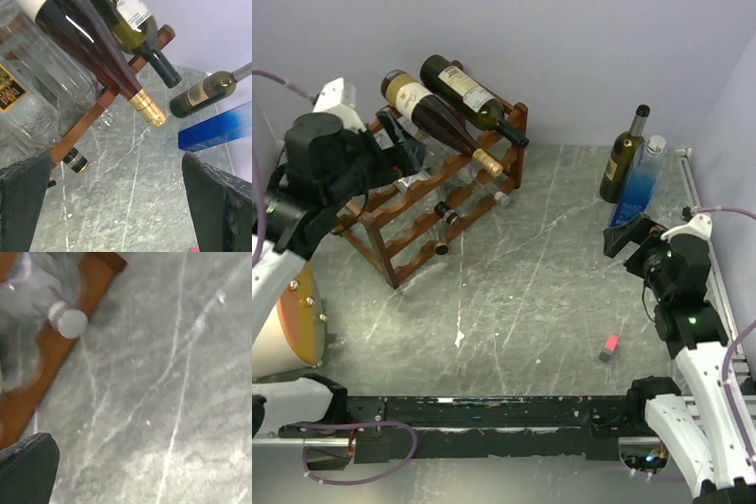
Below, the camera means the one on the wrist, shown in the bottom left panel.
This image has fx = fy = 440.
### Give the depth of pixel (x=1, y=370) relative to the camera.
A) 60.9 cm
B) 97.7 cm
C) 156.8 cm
A)

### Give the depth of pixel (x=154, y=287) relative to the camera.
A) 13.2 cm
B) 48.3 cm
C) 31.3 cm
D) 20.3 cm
B)

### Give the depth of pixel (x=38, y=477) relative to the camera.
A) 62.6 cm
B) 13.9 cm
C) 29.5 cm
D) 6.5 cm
B)

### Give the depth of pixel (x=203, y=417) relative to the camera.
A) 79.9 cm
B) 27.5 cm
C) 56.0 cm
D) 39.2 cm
D)

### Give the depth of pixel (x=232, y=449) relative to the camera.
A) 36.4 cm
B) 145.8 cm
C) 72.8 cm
A)

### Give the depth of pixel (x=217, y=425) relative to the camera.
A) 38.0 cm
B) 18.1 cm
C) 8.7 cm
A)

